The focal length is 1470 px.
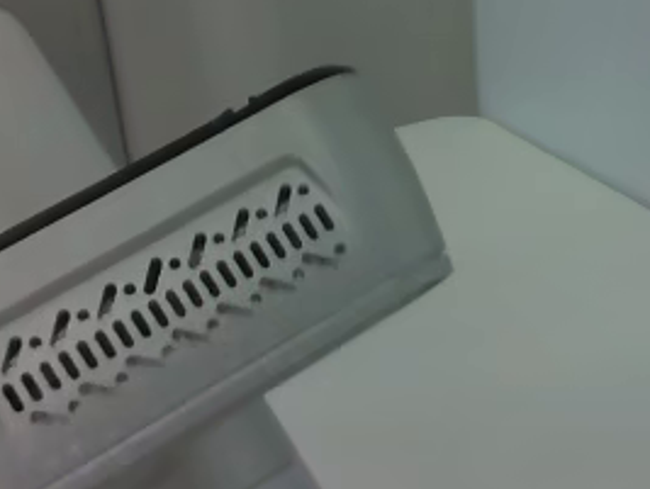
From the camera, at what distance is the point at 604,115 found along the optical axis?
768 millimetres

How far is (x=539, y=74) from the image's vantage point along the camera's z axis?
820mm

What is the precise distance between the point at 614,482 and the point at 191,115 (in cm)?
135.7

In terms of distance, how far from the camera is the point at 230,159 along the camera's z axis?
0.272 meters

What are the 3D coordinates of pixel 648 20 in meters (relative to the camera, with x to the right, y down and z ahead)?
(0.159, -0.111, 0.712)

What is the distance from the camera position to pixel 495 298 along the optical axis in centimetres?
68.3

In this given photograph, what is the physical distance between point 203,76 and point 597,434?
1255 millimetres

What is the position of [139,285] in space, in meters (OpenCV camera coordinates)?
(-0.032, 0.007, 0.269)

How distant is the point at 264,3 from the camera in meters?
1.562

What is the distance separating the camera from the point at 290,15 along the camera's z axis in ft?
4.954

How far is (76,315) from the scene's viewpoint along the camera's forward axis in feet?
0.881

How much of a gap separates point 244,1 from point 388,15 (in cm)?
32.0

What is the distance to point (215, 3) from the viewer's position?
1681 millimetres

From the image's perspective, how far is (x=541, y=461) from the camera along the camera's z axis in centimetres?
56.2

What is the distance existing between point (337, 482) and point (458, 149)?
0.323 metres

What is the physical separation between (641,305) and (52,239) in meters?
0.440

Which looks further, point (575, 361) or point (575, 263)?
point (575, 263)

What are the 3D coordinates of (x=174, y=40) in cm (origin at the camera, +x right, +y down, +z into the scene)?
(-18.2, -25.0, 183.1)

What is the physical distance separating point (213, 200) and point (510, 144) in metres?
0.588
